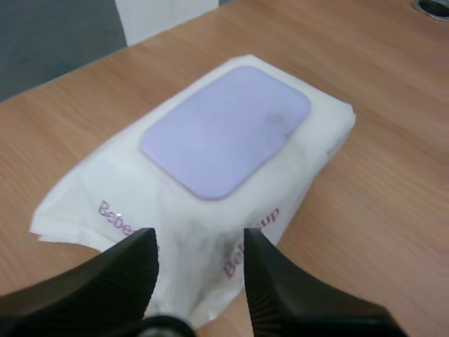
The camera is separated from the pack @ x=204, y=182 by 15cm.
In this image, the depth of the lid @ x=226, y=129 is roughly 16cm.
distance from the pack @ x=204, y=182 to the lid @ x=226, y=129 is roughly 4cm
